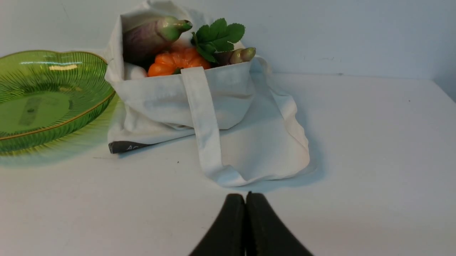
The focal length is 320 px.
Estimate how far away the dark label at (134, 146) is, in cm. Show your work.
Real size ≈ 4.8 cm
Endpoints: (109, 148), (151, 145)
Apparent size = sqrt((151 - 109)^2 + (148 - 145)^2) = 42 px
Distance from the camera = focal length * real size / apparent size = 320 * 4.8 / 42 = 36.6 cm
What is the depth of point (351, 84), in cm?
52.6
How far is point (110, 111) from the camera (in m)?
0.43
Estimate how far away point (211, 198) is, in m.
0.32
